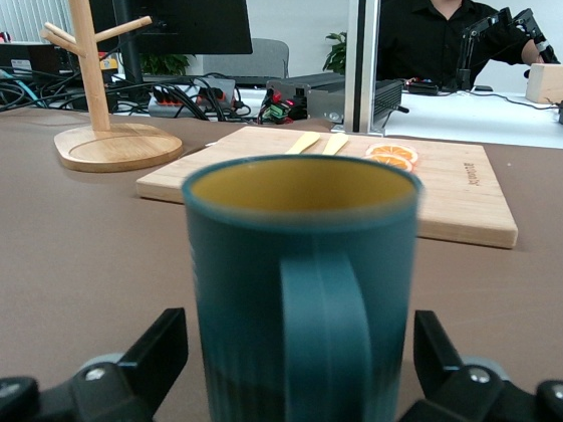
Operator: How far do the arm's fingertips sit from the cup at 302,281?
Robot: It measures 8.0 centimeters.
